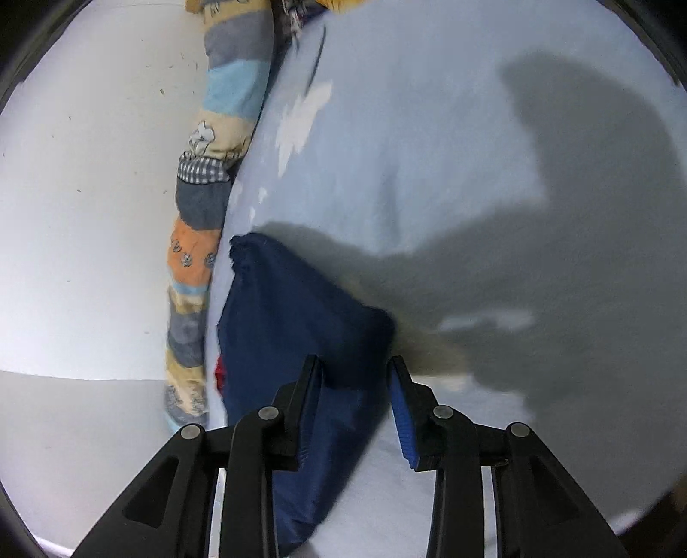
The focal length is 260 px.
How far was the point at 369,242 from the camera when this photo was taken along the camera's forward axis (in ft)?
0.502

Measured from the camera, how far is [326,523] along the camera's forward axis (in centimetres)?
18.3

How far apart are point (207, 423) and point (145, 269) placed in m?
0.718

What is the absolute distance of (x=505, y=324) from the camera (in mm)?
90

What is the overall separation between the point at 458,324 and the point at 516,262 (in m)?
0.037

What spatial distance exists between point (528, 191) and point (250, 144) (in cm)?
52.1

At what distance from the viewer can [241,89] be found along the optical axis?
370mm

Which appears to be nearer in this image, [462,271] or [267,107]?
[462,271]

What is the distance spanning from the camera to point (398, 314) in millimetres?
134

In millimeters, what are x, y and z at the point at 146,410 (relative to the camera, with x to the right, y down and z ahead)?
(-1065, 613, 1020)

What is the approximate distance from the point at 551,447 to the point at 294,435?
0.096 metres

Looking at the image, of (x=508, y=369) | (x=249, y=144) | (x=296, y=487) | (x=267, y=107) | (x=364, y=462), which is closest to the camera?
(x=508, y=369)

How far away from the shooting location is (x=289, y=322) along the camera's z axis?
0.189m

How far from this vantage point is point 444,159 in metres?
0.111

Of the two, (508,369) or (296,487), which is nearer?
(508,369)

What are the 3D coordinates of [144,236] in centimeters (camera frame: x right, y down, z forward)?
(-86.4, -24.7, 87.7)

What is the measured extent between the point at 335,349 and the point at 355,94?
19.2cm

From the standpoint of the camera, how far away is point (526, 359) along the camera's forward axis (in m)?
0.082

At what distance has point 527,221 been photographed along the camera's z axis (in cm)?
8.2

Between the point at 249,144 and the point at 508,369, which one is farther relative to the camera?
the point at 249,144

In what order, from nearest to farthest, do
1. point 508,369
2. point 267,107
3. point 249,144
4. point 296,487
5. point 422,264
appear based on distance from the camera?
point 508,369
point 422,264
point 296,487
point 267,107
point 249,144

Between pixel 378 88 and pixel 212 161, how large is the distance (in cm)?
43.5

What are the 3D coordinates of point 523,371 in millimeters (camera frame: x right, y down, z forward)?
(67, 29, 82)
